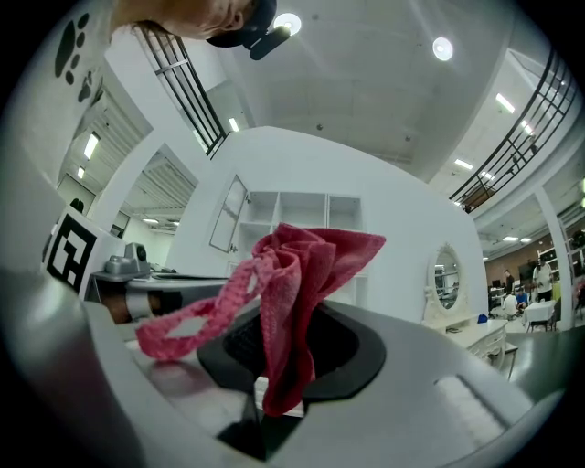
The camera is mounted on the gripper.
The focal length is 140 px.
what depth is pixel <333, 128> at 3.55 m
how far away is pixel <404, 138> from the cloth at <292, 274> 5.37 m
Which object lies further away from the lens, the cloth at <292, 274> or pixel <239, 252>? pixel <239, 252>
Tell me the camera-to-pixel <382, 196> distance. 1.24 m
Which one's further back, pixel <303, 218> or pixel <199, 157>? pixel <199, 157>
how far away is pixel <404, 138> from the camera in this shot 3.08 m
